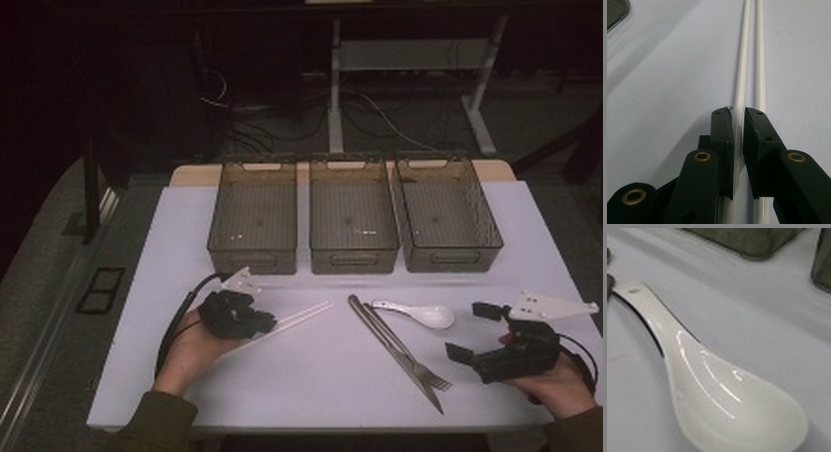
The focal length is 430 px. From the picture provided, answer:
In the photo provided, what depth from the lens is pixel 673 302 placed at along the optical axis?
23.0cm

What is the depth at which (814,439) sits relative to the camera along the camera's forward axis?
17.7cm

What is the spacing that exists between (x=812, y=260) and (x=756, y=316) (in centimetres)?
5.4

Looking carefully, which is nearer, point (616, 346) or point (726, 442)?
point (726, 442)

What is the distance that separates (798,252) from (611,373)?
129 mm

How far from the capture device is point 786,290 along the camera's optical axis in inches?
9.36

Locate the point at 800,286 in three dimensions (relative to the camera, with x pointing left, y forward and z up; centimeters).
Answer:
(-3.9, 24.0, 2.7)

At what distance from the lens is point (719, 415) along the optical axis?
0.584 feet

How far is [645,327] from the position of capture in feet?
0.71

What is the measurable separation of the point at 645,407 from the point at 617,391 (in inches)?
0.60

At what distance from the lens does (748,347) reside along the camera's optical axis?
0.685 ft

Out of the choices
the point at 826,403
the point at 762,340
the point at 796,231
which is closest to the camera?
the point at 826,403

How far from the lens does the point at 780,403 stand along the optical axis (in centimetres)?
17.2

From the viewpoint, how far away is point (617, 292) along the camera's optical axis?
0.731ft

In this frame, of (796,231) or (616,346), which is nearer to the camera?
(616,346)

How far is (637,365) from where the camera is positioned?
198 millimetres

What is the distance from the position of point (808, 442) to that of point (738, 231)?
12.5 cm

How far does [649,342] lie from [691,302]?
0.04 metres

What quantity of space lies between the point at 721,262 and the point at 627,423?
117 mm

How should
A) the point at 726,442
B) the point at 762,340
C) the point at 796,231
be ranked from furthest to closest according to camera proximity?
the point at 796,231 > the point at 762,340 > the point at 726,442

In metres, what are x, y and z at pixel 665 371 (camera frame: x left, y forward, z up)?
(0.024, 0.197, -0.014)

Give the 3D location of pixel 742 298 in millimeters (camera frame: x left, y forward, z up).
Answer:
(-11, 233, 21)
